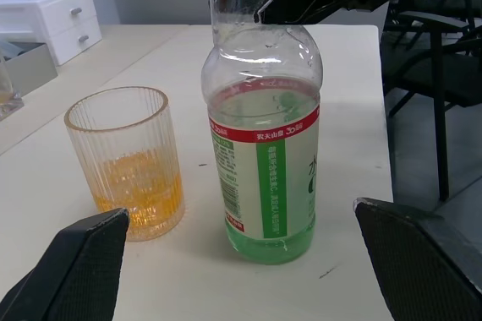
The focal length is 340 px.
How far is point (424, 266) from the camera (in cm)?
6.9
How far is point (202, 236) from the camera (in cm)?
24.8
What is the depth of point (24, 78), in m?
0.501
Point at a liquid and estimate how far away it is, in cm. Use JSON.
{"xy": [145, 183], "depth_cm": 23.0}
